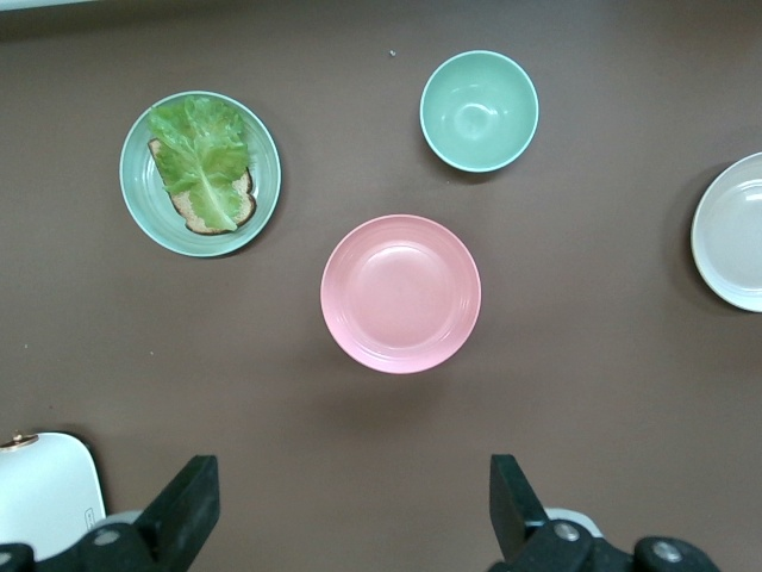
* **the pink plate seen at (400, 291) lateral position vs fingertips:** right 3 centimeters
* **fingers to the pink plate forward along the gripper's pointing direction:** 43 centimeters
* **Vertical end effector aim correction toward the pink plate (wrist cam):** up
